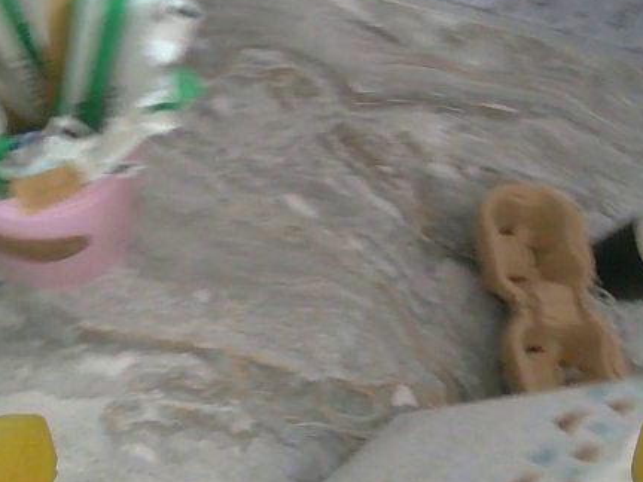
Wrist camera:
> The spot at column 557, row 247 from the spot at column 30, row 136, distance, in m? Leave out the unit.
0.442
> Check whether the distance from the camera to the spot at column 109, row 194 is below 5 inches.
no
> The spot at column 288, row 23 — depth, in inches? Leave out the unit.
22.2
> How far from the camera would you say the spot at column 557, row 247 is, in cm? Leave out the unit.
52.3
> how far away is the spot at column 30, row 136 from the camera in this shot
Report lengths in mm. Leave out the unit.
231
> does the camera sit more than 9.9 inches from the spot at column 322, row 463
yes
